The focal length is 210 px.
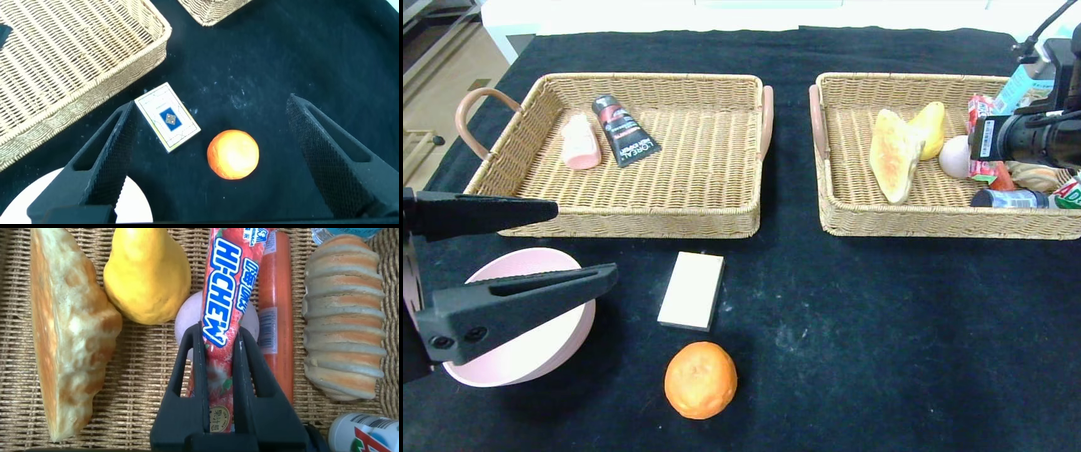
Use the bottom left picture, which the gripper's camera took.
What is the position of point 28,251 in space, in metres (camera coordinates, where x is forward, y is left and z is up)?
(0.203, 0.168, 0.087)

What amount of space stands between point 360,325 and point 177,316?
147 millimetres

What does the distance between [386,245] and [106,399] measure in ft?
0.961

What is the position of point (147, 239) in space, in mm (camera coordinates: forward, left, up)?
(122, 31, 59)

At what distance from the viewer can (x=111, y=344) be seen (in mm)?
152

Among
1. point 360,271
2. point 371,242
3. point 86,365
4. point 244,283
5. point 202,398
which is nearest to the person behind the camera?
point 202,398

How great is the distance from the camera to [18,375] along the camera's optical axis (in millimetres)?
189

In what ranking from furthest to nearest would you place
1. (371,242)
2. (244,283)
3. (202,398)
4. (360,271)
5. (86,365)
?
(371,242) → (360,271) → (86,365) → (244,283) → (202,398)

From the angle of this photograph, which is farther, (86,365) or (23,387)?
(23,387)

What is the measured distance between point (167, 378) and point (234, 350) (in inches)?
4.14

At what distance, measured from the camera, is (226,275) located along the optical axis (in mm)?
100

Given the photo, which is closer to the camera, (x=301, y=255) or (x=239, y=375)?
(x=239, y=375)

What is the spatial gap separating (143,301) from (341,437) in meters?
0.192

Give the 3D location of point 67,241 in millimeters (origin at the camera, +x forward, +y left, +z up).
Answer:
(141, 90, 68)

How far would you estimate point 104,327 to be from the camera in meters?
0.138

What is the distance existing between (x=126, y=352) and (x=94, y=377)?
0.049m

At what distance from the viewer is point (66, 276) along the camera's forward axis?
0.435ft

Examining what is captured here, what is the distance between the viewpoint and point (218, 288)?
0.102 meters

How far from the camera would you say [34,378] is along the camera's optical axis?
0.189 meters

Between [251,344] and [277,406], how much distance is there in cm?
3.6

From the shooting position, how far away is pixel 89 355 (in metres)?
0.136

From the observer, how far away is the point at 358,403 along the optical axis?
198 millimetres

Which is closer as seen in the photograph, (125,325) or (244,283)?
(244,283)
